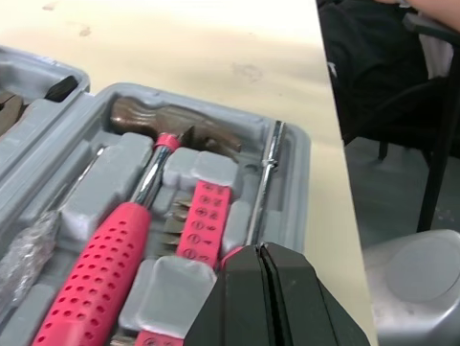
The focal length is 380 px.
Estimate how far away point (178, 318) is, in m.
0.124
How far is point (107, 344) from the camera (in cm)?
12.4
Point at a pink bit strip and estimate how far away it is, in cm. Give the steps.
Position in the image: (199, 220)
Endpoints: (186, 219), (225, 229)
Apparent span = sqrt((225 - 186)**2 + (229 - 219)**2) = 40 px
Real span ~ 1.7 cm
Distance from the camera = focal length * real span / apparent span = 380 * 1.7 / 40 = 16.1 cm
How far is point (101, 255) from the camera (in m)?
0.135
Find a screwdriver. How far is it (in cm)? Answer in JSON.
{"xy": [12, 274], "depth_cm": 13.0}
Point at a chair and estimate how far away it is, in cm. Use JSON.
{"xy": [443, 139], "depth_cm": 80.1}
